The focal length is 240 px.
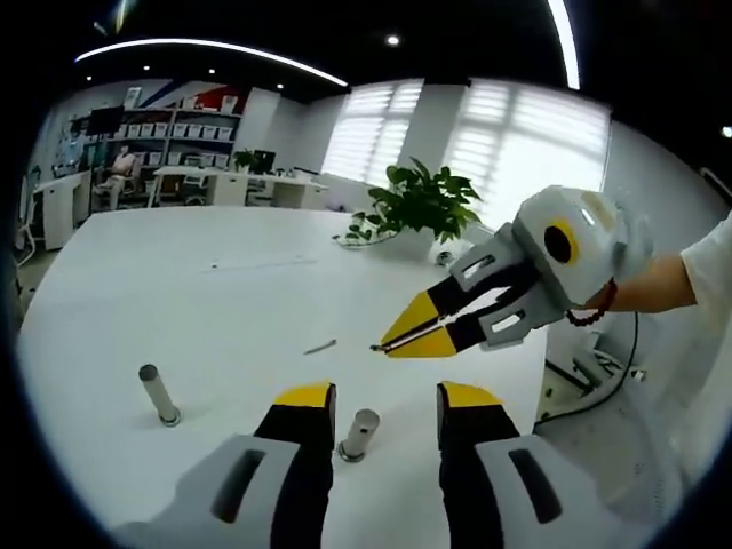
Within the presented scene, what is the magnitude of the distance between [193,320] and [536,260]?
0.39 metres

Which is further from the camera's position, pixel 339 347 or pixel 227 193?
pixel 227 193

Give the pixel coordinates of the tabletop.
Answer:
(173, 297)

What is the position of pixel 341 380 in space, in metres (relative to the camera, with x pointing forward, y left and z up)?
(0.271, 0.050, -0.122)

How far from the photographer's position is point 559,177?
167.8 centimetres

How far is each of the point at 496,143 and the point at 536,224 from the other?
8.552ft

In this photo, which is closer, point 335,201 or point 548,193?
point 548,193

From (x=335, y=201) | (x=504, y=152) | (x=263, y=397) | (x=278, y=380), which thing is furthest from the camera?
(x=335, y=201)

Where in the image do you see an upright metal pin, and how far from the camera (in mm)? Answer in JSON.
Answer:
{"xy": [360, 435], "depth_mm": 159}

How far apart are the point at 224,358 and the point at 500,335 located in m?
0.28

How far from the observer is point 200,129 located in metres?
2.92

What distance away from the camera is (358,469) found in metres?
0.17

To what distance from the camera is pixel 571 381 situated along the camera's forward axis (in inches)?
65.76

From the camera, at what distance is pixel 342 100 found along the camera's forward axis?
351.9 cm

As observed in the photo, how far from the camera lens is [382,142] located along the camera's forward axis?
3059 millimetres

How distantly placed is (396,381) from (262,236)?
57.0 centimetres

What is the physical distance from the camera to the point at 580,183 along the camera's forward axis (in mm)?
1544

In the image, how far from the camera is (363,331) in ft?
1.25

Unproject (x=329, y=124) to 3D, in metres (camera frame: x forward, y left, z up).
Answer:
(3.747, 0.982, 2.879)
